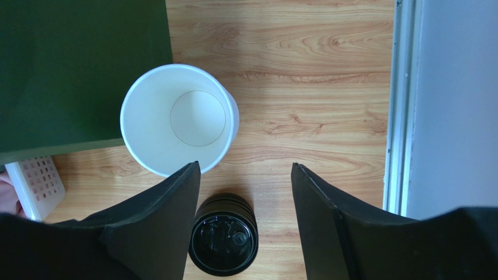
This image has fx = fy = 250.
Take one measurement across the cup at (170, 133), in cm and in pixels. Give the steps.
True size ≈ 9.4 cm
Opposite edges: (150, 171), (204, 71)
Apparent size = √((204 - 150)² + (171 - 71)²) = 114 px
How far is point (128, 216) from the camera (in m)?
0.072
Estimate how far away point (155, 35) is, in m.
0.328
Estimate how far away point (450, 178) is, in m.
0.346
